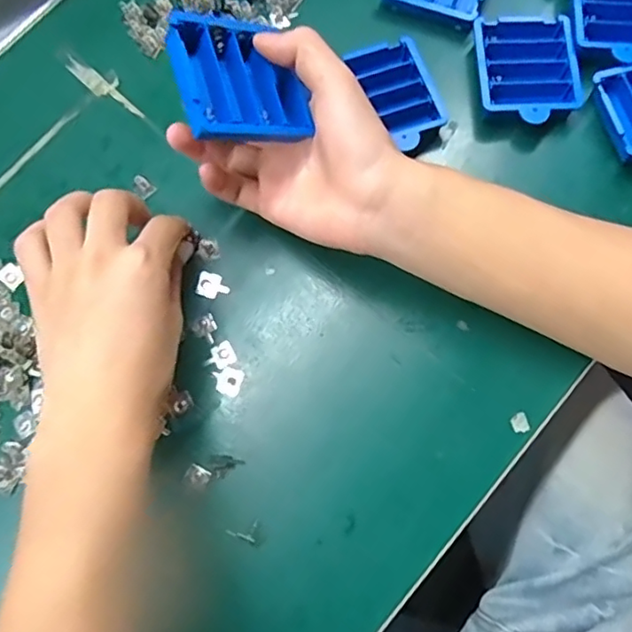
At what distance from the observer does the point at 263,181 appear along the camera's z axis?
1.158ft

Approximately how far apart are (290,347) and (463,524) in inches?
5.70

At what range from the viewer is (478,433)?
0.35 meters

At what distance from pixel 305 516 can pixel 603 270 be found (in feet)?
0.70

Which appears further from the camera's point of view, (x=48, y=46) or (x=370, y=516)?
(x=48, y=46)

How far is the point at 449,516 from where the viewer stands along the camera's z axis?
1.100 ft

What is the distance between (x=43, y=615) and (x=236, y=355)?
16.5 centimetres

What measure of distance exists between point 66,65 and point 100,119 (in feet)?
0.19

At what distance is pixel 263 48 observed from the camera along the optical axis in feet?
1.03

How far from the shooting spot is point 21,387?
377 mm

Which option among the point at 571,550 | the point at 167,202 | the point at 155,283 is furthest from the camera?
the point at 571,550

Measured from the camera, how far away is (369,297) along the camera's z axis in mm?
372

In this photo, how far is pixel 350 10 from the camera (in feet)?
1.41

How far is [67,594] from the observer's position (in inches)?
10.71

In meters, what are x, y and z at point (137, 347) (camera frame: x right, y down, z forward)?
(-0.090, 0.016, 0.307)

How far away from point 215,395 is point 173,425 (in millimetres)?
30

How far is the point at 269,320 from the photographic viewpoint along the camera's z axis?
37.5cm

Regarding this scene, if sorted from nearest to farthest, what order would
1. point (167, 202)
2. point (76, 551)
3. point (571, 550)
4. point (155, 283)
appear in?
point (76, 551) → point (155, 283) → point (167, 202) → point (571, 550)

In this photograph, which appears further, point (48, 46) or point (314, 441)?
point (48, 46)

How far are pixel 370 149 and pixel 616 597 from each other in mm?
380

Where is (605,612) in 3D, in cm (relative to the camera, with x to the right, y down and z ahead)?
(21.0, 21.5, 41.8)

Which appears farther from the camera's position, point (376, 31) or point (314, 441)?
point (376, 31)

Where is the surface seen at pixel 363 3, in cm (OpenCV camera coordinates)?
(3.5, -22.7, 42.7)
